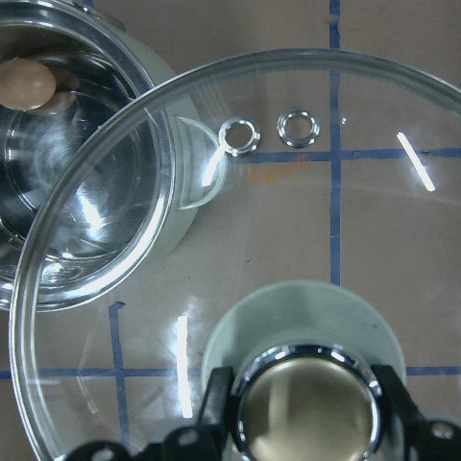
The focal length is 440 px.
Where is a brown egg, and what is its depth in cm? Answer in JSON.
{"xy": [21, 84], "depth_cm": 38.8}
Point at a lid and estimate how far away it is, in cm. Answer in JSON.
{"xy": [341, 168], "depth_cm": 45.5}
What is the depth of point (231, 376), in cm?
15.0
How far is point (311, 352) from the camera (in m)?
0.133
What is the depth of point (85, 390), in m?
0.493
